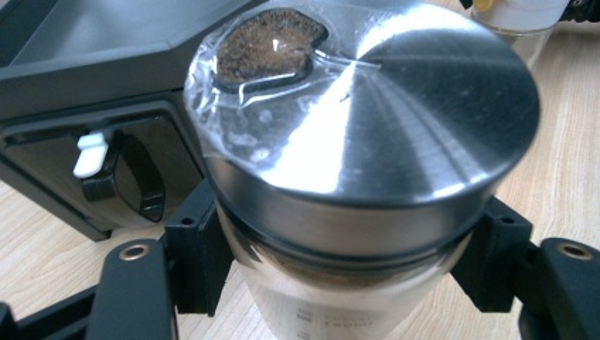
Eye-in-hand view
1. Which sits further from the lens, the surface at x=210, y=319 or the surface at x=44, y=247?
the surface at x=44, y=247
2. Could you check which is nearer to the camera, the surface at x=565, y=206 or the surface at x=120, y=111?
the surface at x=120, y=111
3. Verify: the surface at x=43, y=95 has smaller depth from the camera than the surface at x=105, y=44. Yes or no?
yes
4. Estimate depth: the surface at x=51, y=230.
about 253 mm
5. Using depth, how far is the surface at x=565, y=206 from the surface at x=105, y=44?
about 343 mm
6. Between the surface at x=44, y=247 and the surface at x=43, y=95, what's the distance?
about 172 mm
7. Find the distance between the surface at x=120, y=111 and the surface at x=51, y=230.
about 184 mm
